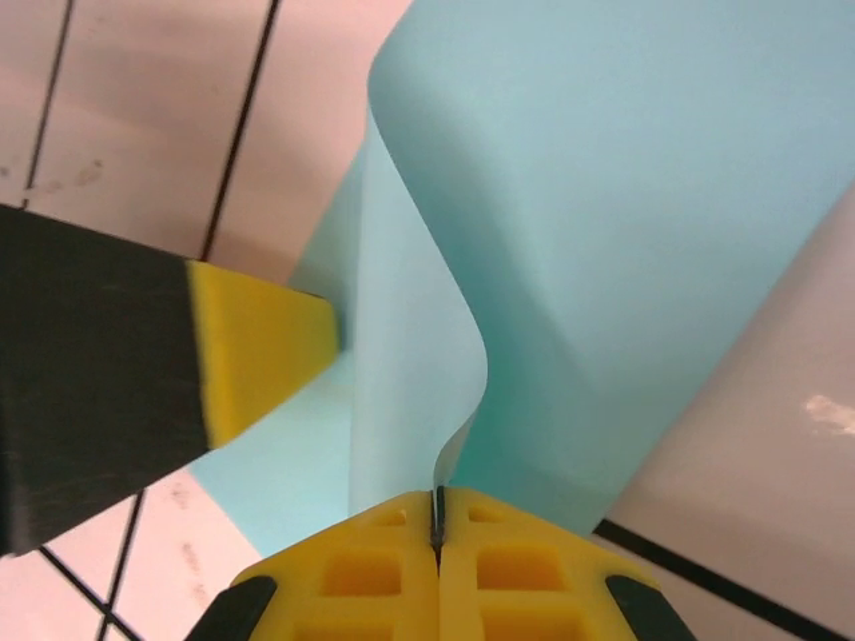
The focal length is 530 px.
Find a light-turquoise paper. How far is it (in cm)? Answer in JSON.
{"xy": [585, 183], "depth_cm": 10.6}
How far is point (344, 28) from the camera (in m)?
0.13
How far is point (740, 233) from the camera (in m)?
0.09
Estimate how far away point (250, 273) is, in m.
0.14
